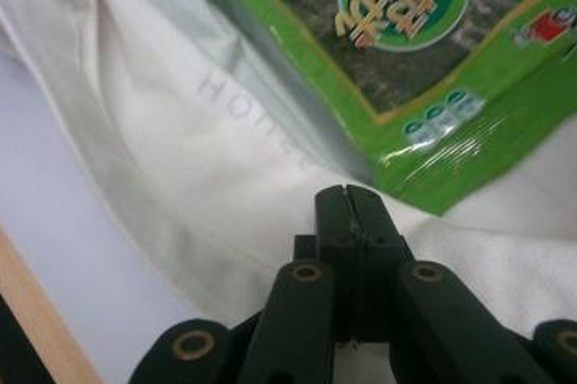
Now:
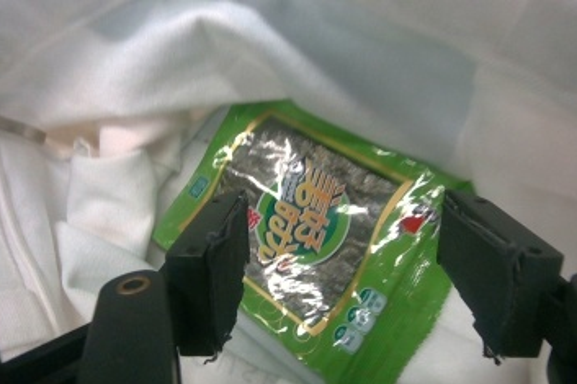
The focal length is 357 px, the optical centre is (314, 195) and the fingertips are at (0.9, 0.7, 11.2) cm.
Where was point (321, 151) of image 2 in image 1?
out of view
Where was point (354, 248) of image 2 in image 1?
[459, 43]
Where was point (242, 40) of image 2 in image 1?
out of view
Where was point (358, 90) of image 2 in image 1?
out of view
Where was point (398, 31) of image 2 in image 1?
out of view
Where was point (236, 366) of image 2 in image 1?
[276, 130]
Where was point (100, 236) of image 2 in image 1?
out of view
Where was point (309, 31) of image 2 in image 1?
out of view
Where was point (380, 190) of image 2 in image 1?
out of view
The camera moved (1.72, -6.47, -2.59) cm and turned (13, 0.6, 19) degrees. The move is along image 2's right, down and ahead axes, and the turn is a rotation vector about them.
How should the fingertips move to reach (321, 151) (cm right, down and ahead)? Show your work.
Same point in image 1: out of view, so can't triangulate
Estimated depth ≈ 18.9 cm
Right of the camera = (x - centre x) * depth / focal length = (321 - 314) * 18.9 / 357 = 0.4 cm
Down from the camera = (y - centre y) * depth / focal length = (151 - 195) * 18.9 / 357 = -2.3 cm
Offset = (right, down, depth) - fingertips = (0.4, -2.3, 18.9) - (0.9, 0.7, 11.2) = (-0.5, -3.0, 7.7) cm
If I closed now, would that point be between the fingertips? no
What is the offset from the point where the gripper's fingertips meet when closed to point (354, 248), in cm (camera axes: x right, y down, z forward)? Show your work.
Same point in image 1: (459, 43)
Lens distortion: small
With the camera's turn undone = (459, 43) rotated by (-13, -0.6, -19) degrees = (404, 97)
Shift in y = 97 - 248 = -151 px
Pixels from centre = 97 - 195 = -98 px
Depth = (focal length * move down - pixels from centre * move ahead) / shift = (357 * (-6.47) - (-98) * (-2.59)) / (-151) = (-2309.79 - 253.82) / (-151) = -2563.61 / (-151) = 17.0 cm
Right of the camera = (x - centre x) * depth / focal length = (354 - 314) * 17.0 / 357 = 1.9 cm
Down from the camera = (y - centre y) * depth / focal length = (248 - 195) * 17.0 / 357 = 2.5 cm
Offset = (right, down, depth) - fingertips = (1.9, 2.5, 17.0) - (0.9, 0.7, 11.2) = (1.0, 1.8, 5.8) cm
If I closed now, would that point be between the fingertips? no
